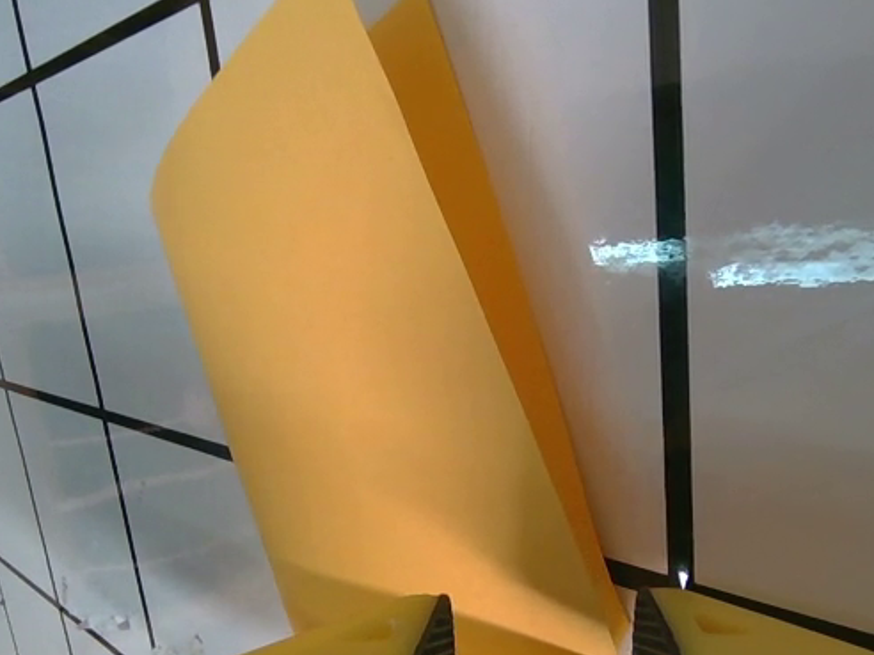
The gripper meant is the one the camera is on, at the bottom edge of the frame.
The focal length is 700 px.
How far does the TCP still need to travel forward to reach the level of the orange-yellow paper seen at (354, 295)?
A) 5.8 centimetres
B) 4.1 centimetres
B)
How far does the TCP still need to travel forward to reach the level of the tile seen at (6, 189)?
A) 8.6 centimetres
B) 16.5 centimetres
B)
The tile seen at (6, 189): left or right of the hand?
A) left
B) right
A)
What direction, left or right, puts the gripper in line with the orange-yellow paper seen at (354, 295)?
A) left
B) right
A)
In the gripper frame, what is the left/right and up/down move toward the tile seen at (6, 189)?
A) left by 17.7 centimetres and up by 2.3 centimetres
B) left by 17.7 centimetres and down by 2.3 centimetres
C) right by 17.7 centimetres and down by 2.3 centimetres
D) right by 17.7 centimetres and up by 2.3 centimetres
A)
